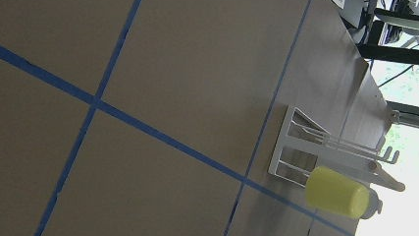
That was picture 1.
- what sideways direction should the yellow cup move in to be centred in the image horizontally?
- Left.
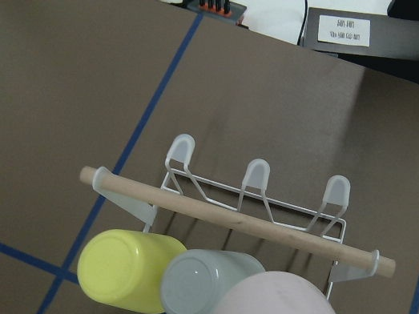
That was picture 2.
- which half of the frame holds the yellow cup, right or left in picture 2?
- Left.
